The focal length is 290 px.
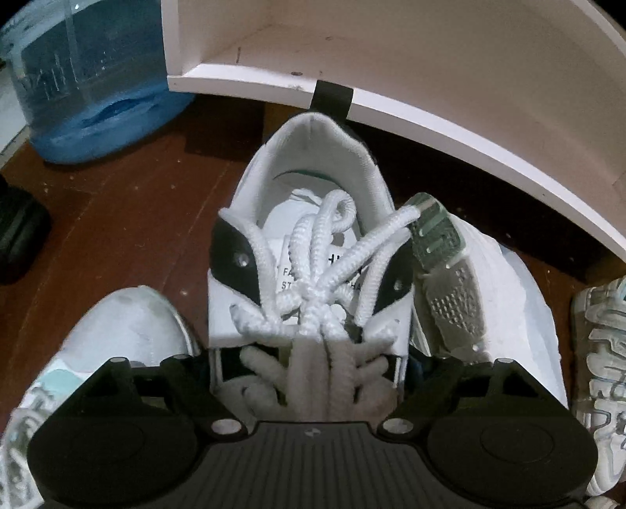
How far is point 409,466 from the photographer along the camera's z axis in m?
0.05

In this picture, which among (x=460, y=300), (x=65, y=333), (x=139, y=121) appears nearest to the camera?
(x=460, y=300)

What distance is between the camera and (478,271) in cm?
12.8

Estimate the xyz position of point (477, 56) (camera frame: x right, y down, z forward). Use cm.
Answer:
(20.2, -26.7, 24.1)

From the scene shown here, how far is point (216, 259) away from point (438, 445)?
0.293 feet

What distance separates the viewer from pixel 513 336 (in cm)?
12.3

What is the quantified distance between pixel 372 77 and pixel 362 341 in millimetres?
243

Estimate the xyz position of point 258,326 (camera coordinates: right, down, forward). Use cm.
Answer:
(-1.8, 1.7, 9.5)

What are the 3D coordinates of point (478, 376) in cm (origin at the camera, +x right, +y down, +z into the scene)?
(5.5, 3.3, 8.2)

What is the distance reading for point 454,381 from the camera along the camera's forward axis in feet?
0.26

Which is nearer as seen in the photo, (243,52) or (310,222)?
(310,222)

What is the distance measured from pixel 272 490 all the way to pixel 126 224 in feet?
0.79

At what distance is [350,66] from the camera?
22.9 centimetres

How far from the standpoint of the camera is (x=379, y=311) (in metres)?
0.10

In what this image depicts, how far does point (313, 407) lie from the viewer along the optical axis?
0.285 feet

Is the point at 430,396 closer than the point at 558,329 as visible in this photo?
Yes

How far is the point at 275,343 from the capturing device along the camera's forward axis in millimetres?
96

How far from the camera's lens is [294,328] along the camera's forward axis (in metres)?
0.10

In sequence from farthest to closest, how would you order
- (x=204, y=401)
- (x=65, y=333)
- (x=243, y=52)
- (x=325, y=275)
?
(x=243, y=52) > (x=65, y=333) > (x=325, y=275) > (x=204, y=401)

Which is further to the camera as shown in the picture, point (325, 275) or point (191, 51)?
point (191, 51)

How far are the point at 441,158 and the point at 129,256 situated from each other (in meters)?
0.35

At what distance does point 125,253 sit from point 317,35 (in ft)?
1.06

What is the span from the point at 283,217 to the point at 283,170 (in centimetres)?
2.3
